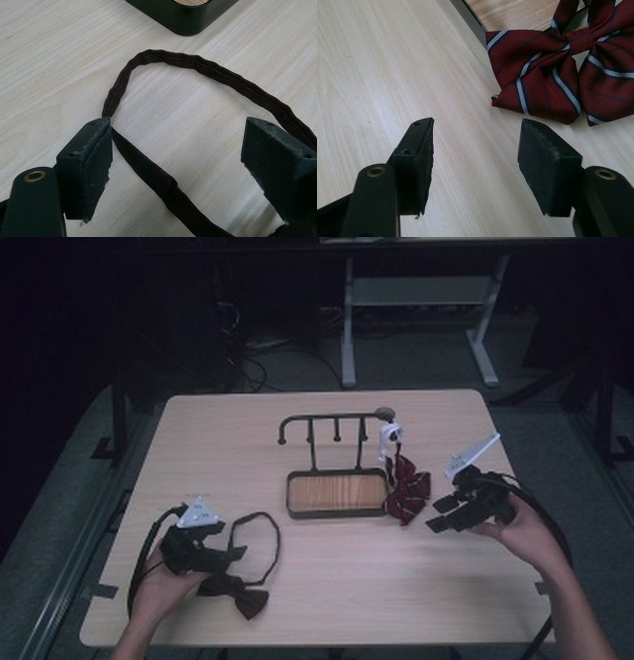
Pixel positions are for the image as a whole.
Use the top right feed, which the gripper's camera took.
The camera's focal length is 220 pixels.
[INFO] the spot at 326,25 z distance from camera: 237 mm
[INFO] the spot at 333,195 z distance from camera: 187 mm
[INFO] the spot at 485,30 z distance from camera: 206 mm
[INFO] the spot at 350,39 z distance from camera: 229 mm
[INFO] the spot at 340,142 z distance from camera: 199 mm
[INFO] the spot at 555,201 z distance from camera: 77 mm
